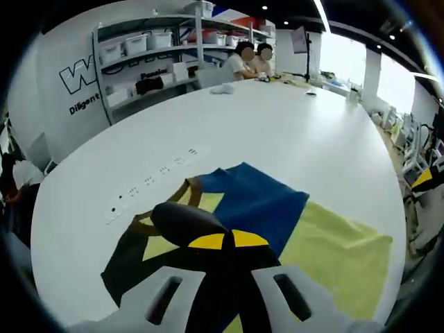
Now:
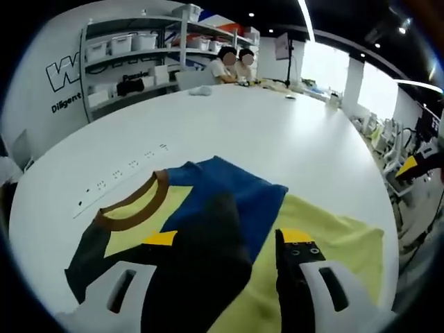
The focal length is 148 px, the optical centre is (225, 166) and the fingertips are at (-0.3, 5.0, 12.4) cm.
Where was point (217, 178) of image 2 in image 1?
[246, 185]
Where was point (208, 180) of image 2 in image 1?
[238, 186]
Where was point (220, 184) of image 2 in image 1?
[249, 191]
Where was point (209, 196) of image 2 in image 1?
[239, 203]
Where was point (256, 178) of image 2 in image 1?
[281, 185]
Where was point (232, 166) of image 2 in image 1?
[259, 172]
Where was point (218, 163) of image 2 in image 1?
[246, 169]
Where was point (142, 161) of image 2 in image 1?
[173, 168]
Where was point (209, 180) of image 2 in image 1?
[239, 186]
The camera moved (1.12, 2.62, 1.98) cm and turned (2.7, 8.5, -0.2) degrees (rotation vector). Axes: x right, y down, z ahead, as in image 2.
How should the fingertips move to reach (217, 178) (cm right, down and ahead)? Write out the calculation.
Same point in image 1: (246, 185)
Lens distortion: small
With the camera's turn undone = (246, 185) rotated by (-2.7, -8.5, 0.2) degrees = (224, 192)
Shift in y = 192 - 178 = 14 px
Pixels from centre = 192 - 166 = 26 px
Depth = (focal length * move down - pixels from centre * move ahead) / shift = (148 * 2.62 - 26 * 1.98) / 14 = (387.76 - 51.48) / 14 = 336.28 / 14 = 24.0 cm
Right of the camera = (x - centre x) * depth / focal length = (217 - 225) * 24.0 / 148 = -1.3 cm
Down from the camera = (y - centre y) * depth / focal length = (178 - 166) * 24.0 / 148 = 1.9 cm
Offset = (right, down, depth) - fingertips = (-1.3, 1.9, 24.0) - (-0.3, 5.0, 12.4) = (-1.0, -3.1, 11.6) cm
Is that point where the fingertips would close? no
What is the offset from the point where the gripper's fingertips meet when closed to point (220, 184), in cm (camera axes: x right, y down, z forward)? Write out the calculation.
Same point in image 1: (249, 191)
Lens distortion: small
With the camera's turn undone = (249, 191) rotated by (-2.7, -8.5, 0.2) degrees = (227, 198)
Shift in y = 198 - 184 = 14 px
Pixels from centre = 198 - 166 = 32 px
Depth = (focal length * move down - pixels from centre * move ahead) / shift = (148 * 2.62 - 32 * 1.98) / 14 = (387.76 - 63.36) / 14 = 324.4 / 14 = 23.2 cm
Right of the camera = (x - centre x) * depth / focal length = (220 - 225) * 23.2 / 148 = -0.8 cm
Down from the camera = (y - centre y) * depth / focal length = (184 - 166) * 23.2 / 148 = 2.8 cm
Offset = (right, down, depth) - fingertips = (-0.8, 2.8, 23.2) - (-0.3, 5.0, 12.4) = (-0.5, -2.2, 10.8) cm
Is that point where the fingertips would close? no
